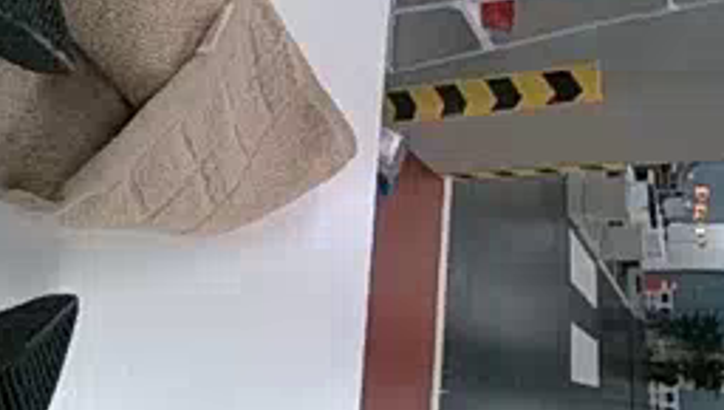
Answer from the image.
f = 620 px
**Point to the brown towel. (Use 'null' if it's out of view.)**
(202, 142)

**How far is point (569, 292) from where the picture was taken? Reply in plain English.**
Point (569, 292) sits about 20ft away.

